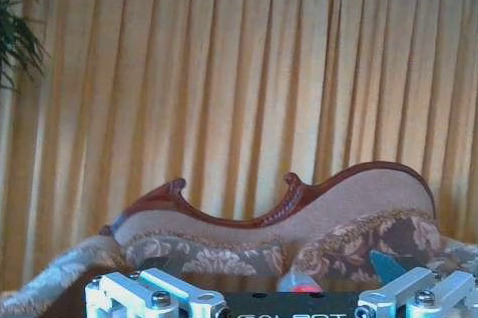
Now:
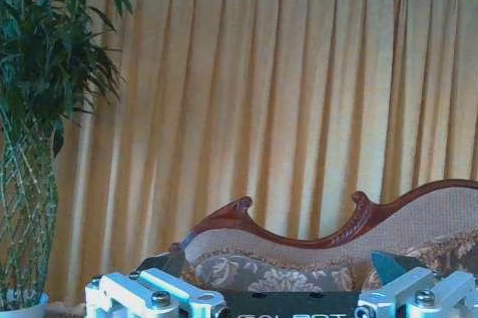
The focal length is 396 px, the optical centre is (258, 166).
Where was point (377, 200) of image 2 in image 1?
[309, 181]
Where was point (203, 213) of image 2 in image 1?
[137, 195]
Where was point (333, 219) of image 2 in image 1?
[267, 200]
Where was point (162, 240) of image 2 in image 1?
[93, 223]
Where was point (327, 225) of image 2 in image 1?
[261, 205]
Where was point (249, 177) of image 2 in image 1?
[184, 158]
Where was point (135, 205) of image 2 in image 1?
[64, 187]
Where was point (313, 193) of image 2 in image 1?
[248, 175]
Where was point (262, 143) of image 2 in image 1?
[197, 124]
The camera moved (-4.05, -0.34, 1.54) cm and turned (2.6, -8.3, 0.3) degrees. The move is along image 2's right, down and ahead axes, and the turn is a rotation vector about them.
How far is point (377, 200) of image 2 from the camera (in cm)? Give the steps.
Same point in image 1: (309, 181)
Lens distortion: small
Without the rotation = (309, 181) rotated by (-2.6, 8.3, -0.3) degrees = (369, 199)
Parallax in x = 369 - 377 = -8 px, too small to triangulate
Estimated depth ~ 237.7 cm
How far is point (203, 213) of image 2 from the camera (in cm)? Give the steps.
Same point in image 1: (137, 195)
Lens distortion: small
Without the rotation = (137, 195) rotated by (-2.6, 8.3, -0.3) degrees = (197, 212)
Parallax in x = 197 - 203 = -6 px, too small to triangulate
Estimated depth ~ 244.0 cm
